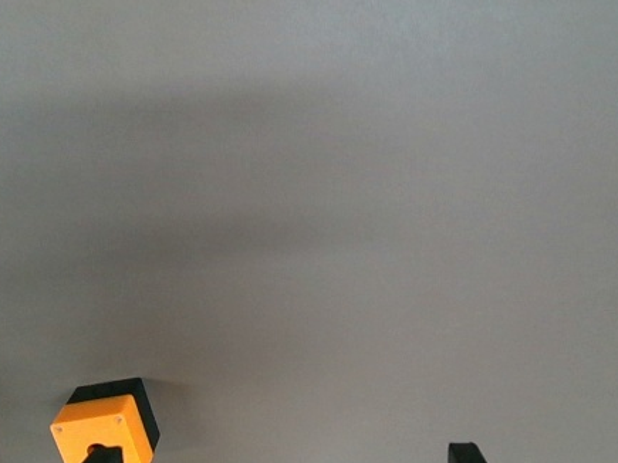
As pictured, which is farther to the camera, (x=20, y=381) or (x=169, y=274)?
(x=20, y=381)

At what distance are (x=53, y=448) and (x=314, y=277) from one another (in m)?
0.349

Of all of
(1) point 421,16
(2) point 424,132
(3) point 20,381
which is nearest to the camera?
(1) point 421,16

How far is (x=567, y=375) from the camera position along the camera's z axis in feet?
1.881

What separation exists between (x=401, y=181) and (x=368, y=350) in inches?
7.04

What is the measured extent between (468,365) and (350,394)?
0.128 metres

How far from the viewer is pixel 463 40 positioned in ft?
1.543

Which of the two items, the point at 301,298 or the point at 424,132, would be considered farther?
the point at 301,298

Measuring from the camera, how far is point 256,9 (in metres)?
0.462

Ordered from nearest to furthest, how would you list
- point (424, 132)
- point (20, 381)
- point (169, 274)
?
point (424, 132) < point (169, 274) < point (20, 381)

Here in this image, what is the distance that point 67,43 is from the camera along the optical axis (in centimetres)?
47.0

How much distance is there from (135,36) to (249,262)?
0.221 meters

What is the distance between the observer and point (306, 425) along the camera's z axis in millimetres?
590

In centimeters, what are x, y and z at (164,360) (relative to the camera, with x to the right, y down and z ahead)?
(-14.9, 13.2, 56.3)

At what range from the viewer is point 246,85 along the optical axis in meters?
0.481

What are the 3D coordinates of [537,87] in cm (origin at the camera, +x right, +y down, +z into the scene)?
(20.2, -12.7, 48.2)

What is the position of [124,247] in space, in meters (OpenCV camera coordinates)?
(-0.175, 0.016, 0.526)

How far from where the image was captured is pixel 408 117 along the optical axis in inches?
19.28

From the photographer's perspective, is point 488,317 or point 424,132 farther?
point 488,317

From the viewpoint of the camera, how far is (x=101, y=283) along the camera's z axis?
537 millimetres

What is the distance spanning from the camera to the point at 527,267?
1.754 ft

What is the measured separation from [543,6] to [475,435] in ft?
1.435

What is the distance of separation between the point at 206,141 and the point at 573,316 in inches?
15.82
